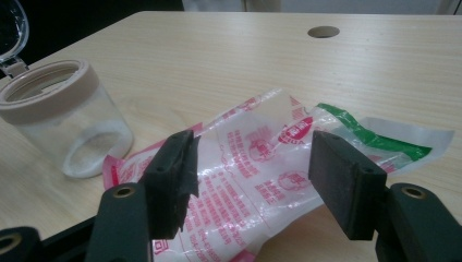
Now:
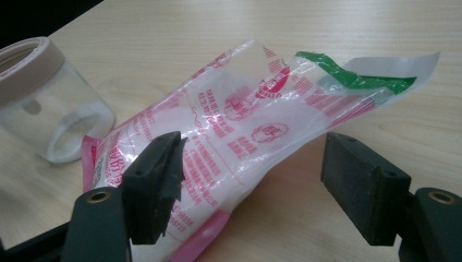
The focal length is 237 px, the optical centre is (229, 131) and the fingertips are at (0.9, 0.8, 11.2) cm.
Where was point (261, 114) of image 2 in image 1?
[285, 160]
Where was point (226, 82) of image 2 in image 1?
[253, 124]
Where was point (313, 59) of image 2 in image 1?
[334, 113]
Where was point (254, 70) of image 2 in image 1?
[279, 115]
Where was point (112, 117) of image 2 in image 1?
[131, 137]
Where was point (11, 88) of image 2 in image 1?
[51, 107]
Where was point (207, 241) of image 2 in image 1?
out of view
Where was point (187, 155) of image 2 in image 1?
[214, 191]
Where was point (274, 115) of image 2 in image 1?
[297, 162]
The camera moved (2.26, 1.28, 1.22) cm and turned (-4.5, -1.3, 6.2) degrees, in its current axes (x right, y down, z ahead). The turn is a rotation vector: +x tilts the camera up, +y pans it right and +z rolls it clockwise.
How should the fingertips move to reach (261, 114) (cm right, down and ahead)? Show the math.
Match in image 1: (285, 160)
Lens distortion: small
Corrected for the turn = (285, 160) rotated by (4.5, 1.3, -6.2) degrees = (292, 135)
Disparity in x = 292 − 261 = 31 px
Pixels from centre = 292 − 229 = 63 px
Depth = (focal length × move right − pixels from centre × move ahead) / disparity = (237 × 2.26 − 63 × 1.22) / 31 = (535.62 − 76.86) / 31 = 458.76 / 31 = 14.8 cm
Right of the camera = (x − centre x) × depth / focal length = (261 − 229) × 14.8 / 237 = 2.0 cm
Down from the camera = (y − centre y) × depth / focal length = (114 − 131) × 14.8 / 237 = -1.1 cm
Offset = (right, down, depth) − fingertips = (2.0, -1.1, 14.8) − (0.9, 0.8, 11.2) = (1.1, -1.9, 3.6) cm
Between the fingers? no
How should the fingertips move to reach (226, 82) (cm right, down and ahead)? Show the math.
Match in image 1: (253, 124)
Lens distortion: small
Corrected for the turn = (253, 124) rotated by (4.5, 1.3, -6.2) degrees = (257, 102)
Disparity in x = 257 − 226 = 31 px
Pixels from centre = 257 − 229 = 28 px
Depth = (focal length × move right − pixels from centre × move ahead) / disparity = (237 × 2.26 − 28 × 1.22) / 31 = (535.62 − 34.16) / 31 = 501.46 / 31 = 16.2 cm
Right of the camera = (x − centre x) × depth / focal length = (226 − 229) × 16.2 / 237 = -0.2 cm
Down from the camera = (y − centre y) × depth / focal length = (82 − 131) × 16.2 / 237 = -3.3 cm
Offset = (right, down, depth) − fingertips = (-0.2, -3.3, 16.2) − (0.9, 0.8, 11.2) = (-1.1, -4.1, 5.0) cm
Between the fingers? no
